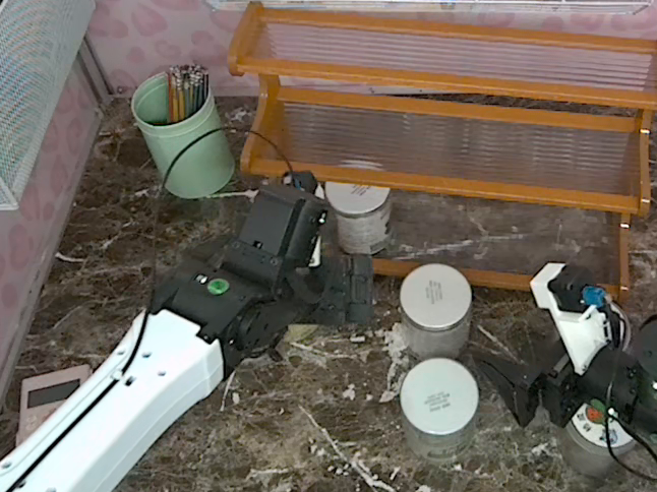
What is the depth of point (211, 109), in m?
1.026
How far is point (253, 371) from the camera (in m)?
0.932
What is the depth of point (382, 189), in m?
0.959
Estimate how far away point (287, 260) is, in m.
0.614
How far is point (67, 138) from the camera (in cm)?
118.8
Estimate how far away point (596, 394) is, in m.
0.663
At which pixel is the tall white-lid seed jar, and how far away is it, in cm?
(436, 298), 88.1 cm
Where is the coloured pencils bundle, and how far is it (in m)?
(187, 84), 1.009 m
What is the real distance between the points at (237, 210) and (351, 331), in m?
0.259
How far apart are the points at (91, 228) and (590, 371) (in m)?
0.744
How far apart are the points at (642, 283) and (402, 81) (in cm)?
43.6
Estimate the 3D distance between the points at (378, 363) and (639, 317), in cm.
33.7
